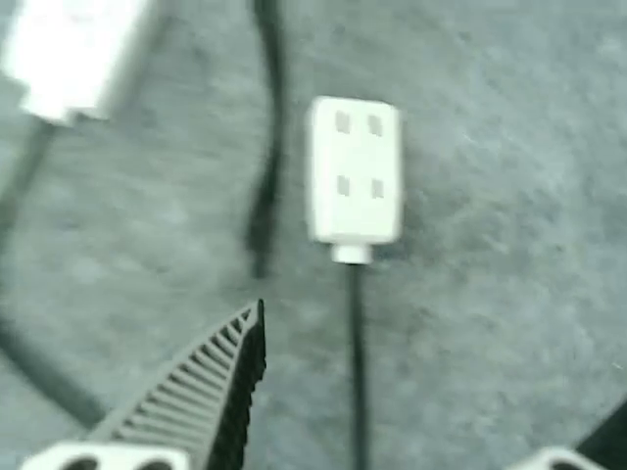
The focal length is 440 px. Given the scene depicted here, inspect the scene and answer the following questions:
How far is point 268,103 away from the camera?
137 millimetres

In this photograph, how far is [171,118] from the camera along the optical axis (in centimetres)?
13.3

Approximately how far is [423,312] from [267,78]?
91 mm

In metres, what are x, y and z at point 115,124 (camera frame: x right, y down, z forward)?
(-0.055, -0.031, 0.131)

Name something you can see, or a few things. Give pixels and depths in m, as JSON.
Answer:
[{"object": "white outlet socket", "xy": [356, 171], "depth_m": 0.124}]

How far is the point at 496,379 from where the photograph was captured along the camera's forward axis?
155mm

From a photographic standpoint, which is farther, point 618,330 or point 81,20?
point 618,330

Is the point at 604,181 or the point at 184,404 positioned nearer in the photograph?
the point at 184,404

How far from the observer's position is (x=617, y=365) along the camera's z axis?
0.16 m

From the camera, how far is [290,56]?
0.452 feet

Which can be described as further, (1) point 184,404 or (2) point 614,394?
(2) point 614,394

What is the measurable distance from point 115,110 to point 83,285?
0.05 m

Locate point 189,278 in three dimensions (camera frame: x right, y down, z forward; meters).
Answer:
(-0.034, 0.014, 0.133)

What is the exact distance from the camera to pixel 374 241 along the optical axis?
128mm

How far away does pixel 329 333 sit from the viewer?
5.49 inches

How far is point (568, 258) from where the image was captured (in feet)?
0.52

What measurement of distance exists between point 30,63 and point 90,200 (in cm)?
3.9

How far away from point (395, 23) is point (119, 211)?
103 millimetres
